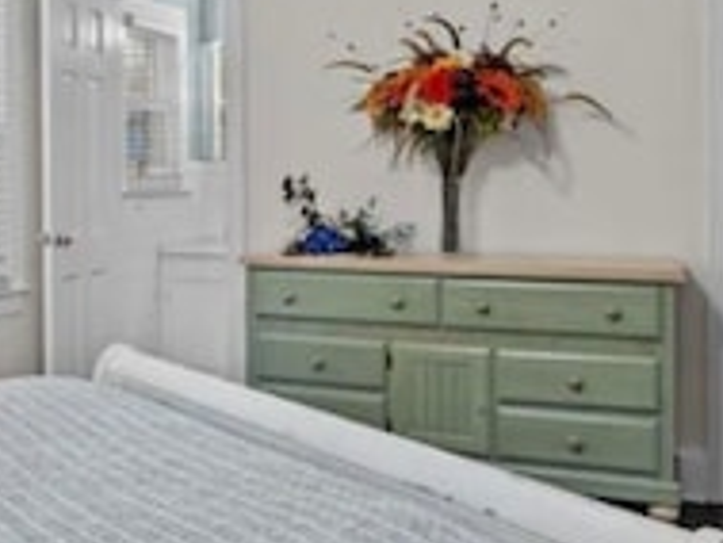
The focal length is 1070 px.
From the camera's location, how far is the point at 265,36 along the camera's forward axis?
14.5 ft

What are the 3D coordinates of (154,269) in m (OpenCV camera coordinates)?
(-0.94, -0.02, 4.67)

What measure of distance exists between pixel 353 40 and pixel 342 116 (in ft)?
1.03

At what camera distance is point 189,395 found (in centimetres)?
186

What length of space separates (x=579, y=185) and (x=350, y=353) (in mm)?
1053

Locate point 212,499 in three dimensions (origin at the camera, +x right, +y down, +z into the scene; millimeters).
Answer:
(-185, 267, 1280)

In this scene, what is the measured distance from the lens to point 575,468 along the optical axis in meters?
3.70

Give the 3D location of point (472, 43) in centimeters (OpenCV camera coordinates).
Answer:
(40, -89, 415)

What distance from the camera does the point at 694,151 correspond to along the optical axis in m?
3.93

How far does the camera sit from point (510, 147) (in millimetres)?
4135

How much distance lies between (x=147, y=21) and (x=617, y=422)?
248cm

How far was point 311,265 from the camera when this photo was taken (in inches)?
156

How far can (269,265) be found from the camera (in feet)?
13.2

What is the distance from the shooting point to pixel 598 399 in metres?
3.66

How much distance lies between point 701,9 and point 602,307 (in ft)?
3.74

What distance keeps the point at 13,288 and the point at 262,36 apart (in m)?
1.47

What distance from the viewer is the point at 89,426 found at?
5.41 feet

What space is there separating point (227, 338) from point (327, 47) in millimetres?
1302
